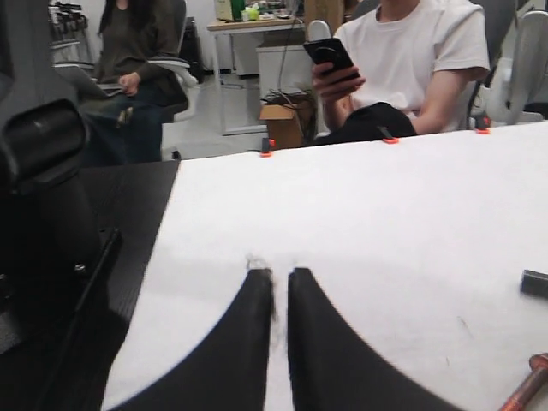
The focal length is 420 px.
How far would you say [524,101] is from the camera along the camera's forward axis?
1120 mm

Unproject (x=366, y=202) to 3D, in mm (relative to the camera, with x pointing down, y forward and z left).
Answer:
(18, 484, -101)

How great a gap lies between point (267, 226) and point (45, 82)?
0.798 ft

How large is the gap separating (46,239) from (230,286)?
16.1 cm

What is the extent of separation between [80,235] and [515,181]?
1.586ft

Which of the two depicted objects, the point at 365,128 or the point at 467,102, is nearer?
the point at 365,128

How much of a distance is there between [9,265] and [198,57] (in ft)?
12.593

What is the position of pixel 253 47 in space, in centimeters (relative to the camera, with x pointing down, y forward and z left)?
(-120.0, 362.0, 22.2)

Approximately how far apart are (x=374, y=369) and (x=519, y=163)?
57.4cm

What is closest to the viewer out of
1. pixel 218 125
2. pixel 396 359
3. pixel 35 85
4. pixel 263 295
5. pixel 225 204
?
pixel 263 295

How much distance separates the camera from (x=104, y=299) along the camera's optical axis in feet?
1.184

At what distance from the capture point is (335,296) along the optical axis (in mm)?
345

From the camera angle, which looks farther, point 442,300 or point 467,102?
point 467,102

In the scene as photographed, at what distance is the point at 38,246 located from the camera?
0.358 metres

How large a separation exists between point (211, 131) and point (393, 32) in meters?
1.989

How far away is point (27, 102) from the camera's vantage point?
12.93 inches

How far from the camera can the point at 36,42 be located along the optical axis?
0.328m

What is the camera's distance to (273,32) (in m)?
2.920

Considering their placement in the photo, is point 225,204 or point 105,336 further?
point 225,204

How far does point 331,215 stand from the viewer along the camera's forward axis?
18.23 inches

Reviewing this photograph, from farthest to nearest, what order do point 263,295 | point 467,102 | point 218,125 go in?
point 218,125 > point 467,102 > point 263,295

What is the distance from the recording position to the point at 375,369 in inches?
2.84

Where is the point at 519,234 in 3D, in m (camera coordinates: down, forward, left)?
(0.046, 0.410, -0.234)
